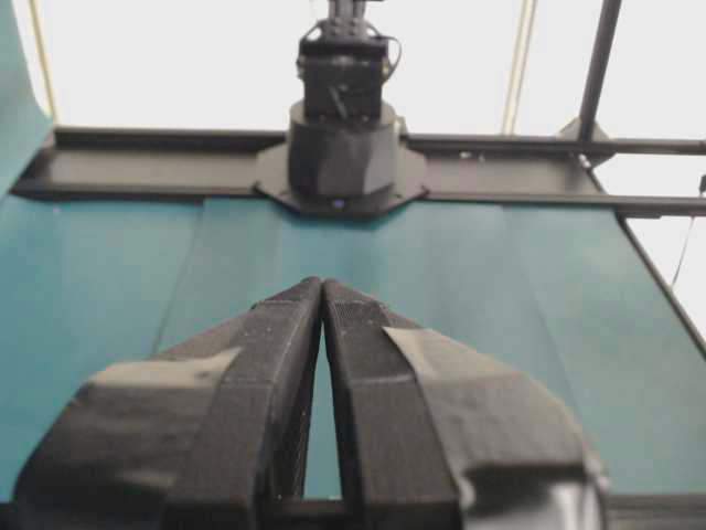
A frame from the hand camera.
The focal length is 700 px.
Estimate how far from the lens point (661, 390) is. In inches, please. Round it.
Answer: 21 inches
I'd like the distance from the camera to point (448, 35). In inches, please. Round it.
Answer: 46 inches
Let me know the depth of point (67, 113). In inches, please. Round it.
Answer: 49 inches
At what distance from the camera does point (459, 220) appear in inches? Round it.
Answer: 30 inches
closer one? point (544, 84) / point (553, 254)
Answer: point (553, 254)
